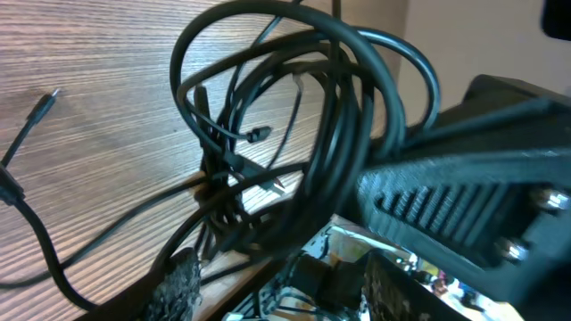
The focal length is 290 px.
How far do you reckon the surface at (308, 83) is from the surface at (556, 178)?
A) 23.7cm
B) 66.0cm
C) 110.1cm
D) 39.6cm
D
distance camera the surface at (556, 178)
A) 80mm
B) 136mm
A
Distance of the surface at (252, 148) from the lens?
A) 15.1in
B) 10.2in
A
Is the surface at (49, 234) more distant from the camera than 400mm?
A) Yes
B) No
B
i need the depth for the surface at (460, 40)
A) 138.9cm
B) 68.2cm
B
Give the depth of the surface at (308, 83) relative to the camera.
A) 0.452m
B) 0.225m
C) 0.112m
A
